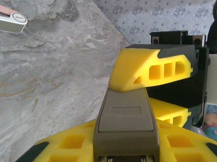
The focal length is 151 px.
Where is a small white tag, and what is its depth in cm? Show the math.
Position in the image: (12, 22)
Endpoints: (13, 12), (13, 33)
Size in the image = 33 - 12 = 21 px
Physical size ≈ 3.5 cm
Depth = focal length × physical size / size in the image = 151 × 3.5 / 21 = 25.2 cm
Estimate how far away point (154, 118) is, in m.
0.069
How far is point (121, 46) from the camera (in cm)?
57.5
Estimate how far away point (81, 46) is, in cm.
39.4
